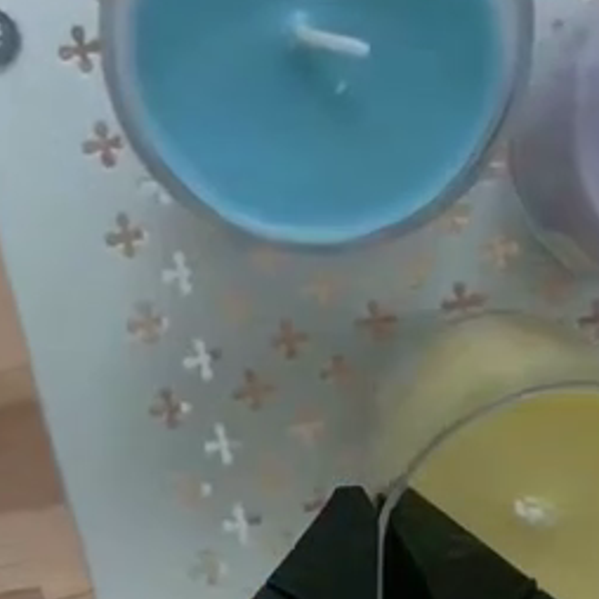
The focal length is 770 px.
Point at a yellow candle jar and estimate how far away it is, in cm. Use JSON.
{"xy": [586, 472], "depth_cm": 11.4}
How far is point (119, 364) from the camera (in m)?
0.140
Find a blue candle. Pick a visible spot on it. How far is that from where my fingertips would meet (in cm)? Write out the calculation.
Where the fingertips would meet: pixel (371, 529), depth: about 11.0 cm
Blue candle: pixel (312, 81), depth: about 9.7 cm
Forward = object depth - fingertip depth = 9.7 - 11.0 = -1.3 cm
Right of the fingertips: about -0.9 cm
Down from the fingertips: about -5.9 cm
Distance = sqrt(forward^2 + right^2 + down^2) = sqrt((-1.3)^2 + (-0.9)^2 + (-5.9)^2) = 6.1 cm
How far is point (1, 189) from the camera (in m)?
0.134
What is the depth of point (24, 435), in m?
0.298
